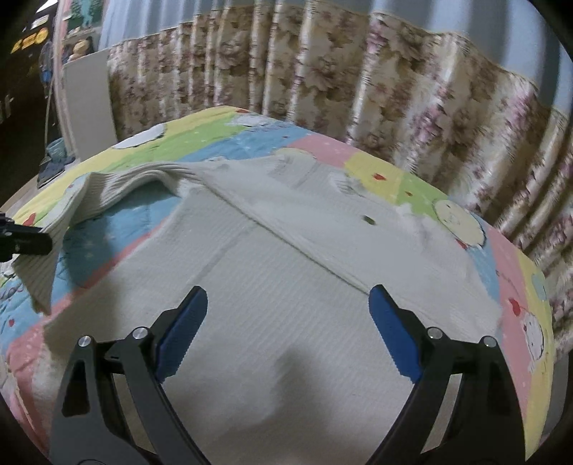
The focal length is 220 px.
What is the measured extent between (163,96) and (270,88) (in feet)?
3.001

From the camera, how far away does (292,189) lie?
296 mm

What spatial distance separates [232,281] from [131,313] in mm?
97

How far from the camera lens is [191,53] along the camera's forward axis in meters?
0.716

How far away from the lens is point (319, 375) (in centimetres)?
13.5

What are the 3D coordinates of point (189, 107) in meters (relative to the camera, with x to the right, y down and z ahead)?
(-0.490, -0.612, 0.914)

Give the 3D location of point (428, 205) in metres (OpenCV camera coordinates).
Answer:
(0.261, -0.043, 0.349)

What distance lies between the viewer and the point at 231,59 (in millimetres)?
645

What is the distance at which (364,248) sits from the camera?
0.239 m

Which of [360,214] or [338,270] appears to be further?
[360,214]

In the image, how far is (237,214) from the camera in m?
0.247

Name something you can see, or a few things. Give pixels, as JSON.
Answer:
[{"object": "lifted sleeve", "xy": [82, 200]}]

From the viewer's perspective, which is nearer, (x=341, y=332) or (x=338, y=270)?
(x=341, y=332)

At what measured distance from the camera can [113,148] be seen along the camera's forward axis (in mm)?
355

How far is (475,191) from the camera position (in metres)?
0.459

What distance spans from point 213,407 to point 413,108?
0.774 metres

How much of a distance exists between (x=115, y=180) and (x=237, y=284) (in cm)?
23.4

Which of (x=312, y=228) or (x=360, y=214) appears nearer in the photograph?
(x=312, y=228)
